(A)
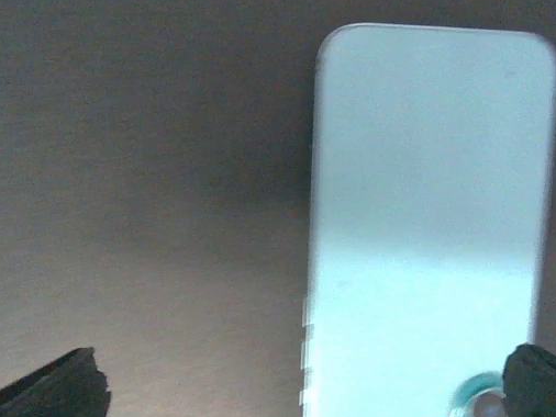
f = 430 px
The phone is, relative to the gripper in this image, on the right.
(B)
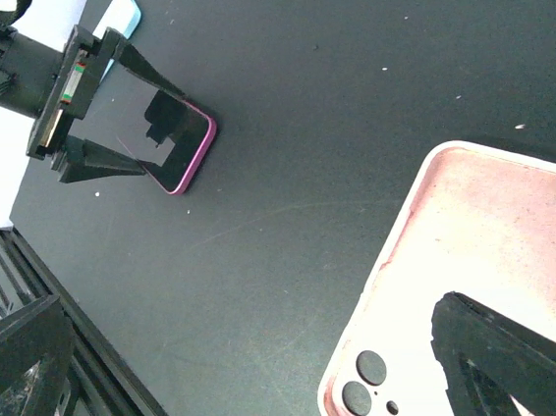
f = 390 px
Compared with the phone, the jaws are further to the right in the image.
